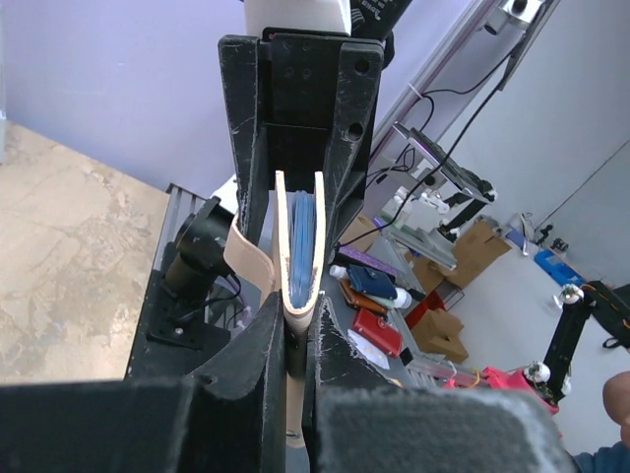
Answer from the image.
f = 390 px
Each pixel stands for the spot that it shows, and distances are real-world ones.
(1) how far away is the spot at (432, 312) from the spot at (305, 251)
Solution: around 2.73 metres
(2) Estimate the real-world distance between the spot at (553, 92) and the spot at (392, 19).
Solution: around 2.56 metres
(3) Has the spot at (590, 201) got more than 1.5 metres of space between it and the camera?
Solution: yes
(4) Give an estimate of the distance between the spot at (590, 201) and the spot at (553, 80).
Solution: around 0.95 metres
(5) Could you estimate how far the spot at (432, 312) is from the camera?
Solution: around 2.69 metres
